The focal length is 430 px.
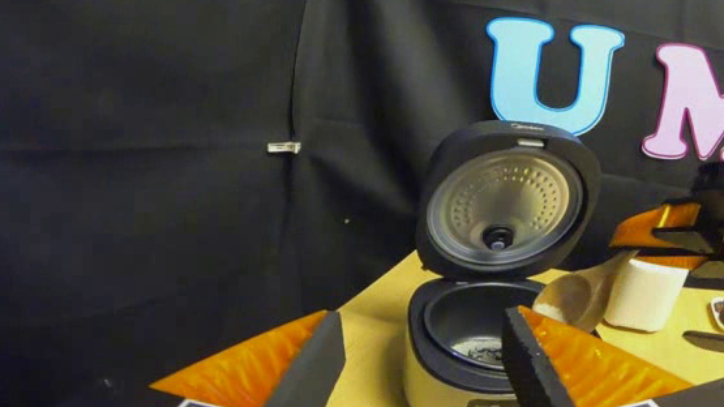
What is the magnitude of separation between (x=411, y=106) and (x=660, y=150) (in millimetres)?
651

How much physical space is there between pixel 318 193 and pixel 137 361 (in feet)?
2.450

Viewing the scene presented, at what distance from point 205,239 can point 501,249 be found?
2.331ft

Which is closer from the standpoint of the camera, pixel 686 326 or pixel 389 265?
pixel 686 326

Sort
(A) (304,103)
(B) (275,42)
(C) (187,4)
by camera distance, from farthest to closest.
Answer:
1. (A) (304,103)
2. (B) (275,42)
3. (C) (187,4)

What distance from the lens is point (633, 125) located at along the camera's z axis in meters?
0.831

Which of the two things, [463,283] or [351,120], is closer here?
[463,283]

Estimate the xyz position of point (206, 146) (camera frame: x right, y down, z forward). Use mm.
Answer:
(-363, -133, 926)

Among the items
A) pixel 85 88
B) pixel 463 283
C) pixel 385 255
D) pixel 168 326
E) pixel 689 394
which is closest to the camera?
pixel 689 394

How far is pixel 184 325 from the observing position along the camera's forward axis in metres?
0.960

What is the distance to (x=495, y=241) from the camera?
0.561 meters

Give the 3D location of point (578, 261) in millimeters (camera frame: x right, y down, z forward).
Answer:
(555, 196, 1003)

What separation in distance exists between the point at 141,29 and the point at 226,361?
813 mm

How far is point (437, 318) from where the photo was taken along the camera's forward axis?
53.5cm

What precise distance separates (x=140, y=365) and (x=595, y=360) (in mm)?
1046

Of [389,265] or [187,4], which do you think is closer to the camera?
[187,4]

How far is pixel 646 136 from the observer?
82.2cm

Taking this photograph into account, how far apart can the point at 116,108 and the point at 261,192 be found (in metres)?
0.492

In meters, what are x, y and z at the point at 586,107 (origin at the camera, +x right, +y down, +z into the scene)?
(0.530, -0.246, 0.875)

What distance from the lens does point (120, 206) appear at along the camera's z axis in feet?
2.508

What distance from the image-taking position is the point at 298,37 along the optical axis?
1078 mm

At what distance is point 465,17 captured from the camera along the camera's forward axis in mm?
950

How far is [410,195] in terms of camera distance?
1160 mm
